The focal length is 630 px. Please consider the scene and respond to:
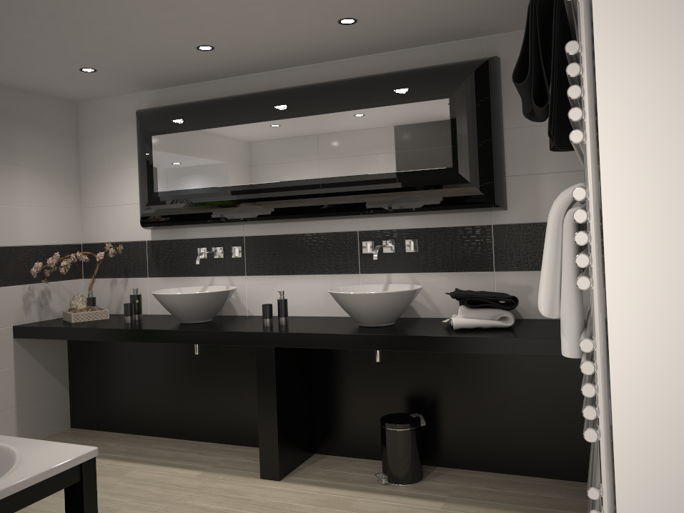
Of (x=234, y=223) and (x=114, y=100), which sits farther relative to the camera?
(x=114, y=100)

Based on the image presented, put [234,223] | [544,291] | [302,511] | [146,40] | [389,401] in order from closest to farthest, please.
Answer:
[544,291] → [302,511] → [146,40] → [389,401] → [234,223]

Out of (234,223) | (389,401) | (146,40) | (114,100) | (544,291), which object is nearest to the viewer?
(544,291)

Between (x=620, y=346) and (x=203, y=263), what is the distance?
4063 mm

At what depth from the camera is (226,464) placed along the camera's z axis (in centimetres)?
397

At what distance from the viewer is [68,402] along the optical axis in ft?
16.0

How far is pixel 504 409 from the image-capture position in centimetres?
360

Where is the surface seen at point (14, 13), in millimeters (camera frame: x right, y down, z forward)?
(-1596, -1186, 3031)

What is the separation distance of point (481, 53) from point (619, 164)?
3253mm

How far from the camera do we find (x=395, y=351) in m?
3.84

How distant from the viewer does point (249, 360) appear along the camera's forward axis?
4244 millimetres

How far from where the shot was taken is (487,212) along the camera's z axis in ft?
12.4

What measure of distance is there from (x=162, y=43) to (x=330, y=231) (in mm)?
1541

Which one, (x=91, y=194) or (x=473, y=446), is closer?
(x=473, y=446)

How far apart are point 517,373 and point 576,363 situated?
1.04ft

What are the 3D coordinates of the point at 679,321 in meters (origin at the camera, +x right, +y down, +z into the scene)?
(0.37, 0.07, 0.71)

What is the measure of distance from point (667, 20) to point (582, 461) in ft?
10.5

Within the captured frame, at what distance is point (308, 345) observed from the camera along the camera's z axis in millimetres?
3535

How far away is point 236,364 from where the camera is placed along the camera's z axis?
14.0ft

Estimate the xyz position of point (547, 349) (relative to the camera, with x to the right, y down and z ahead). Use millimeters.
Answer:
(979, 439, 3039)

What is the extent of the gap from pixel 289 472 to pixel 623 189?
3.38 meters

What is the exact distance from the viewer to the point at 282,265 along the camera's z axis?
4.32 meters
